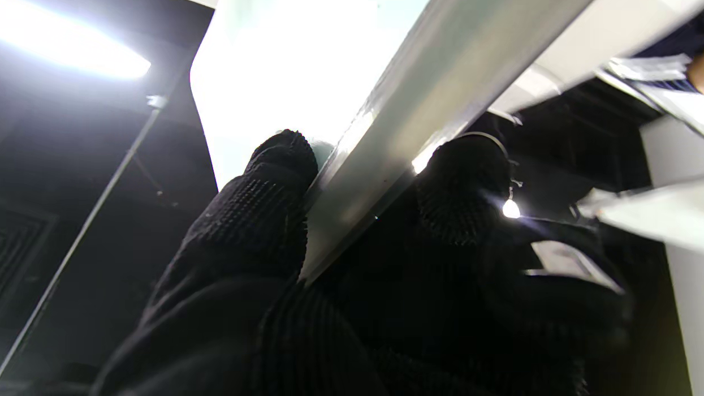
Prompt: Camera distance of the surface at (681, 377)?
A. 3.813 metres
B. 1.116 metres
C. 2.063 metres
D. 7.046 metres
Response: C

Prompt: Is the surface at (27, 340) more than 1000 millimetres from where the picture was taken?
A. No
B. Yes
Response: B

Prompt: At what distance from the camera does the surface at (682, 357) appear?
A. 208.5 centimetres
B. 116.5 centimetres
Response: A

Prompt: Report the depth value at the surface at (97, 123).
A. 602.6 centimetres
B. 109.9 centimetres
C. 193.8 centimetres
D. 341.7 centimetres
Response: C

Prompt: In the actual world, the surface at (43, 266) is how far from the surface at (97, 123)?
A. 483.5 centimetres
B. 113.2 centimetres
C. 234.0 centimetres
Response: B

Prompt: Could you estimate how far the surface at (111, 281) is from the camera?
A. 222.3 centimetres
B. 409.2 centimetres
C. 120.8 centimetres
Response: A

